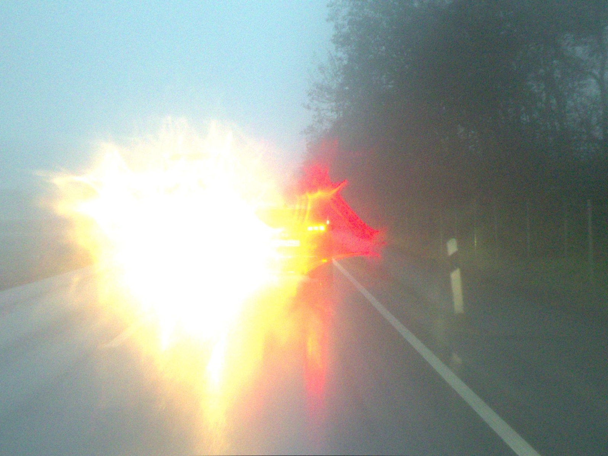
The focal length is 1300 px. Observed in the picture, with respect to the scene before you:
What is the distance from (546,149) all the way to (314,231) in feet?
48.6

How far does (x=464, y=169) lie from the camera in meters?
48.4

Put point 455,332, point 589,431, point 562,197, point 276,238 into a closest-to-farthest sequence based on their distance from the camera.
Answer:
1. point 589,431
2. point 455,332
3. point 276,238
4. point 562,197

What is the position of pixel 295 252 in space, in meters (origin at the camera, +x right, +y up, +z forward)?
(-0.14, -0.42, 22.72)

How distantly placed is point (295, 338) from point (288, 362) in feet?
1.42

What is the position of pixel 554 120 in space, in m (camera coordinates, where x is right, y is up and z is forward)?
(6.89, 2.94, 35.75)

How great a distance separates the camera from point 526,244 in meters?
41.2

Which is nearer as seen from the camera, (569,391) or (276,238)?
(569,391)

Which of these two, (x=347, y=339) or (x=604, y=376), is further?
(x=347, y=339)

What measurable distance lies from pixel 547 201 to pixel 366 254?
13.9 meters

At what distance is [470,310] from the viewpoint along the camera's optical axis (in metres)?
17.5

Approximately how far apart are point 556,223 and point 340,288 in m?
14.2

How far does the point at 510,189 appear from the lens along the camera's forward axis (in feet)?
135

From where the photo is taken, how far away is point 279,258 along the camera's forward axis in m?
22.7

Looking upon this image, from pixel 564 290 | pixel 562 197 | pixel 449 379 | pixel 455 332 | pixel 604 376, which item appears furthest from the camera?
pixel 562 197

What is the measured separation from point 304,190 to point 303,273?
147 cm

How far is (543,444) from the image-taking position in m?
8.17

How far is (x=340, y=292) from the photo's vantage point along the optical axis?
74.6 ft

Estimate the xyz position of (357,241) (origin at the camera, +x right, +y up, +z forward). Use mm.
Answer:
(939, -225, 22764)

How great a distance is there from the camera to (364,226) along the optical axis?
2286 cm

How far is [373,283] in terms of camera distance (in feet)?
74.6

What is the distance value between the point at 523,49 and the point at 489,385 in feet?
73.4

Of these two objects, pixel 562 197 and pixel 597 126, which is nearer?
pixel 597 126
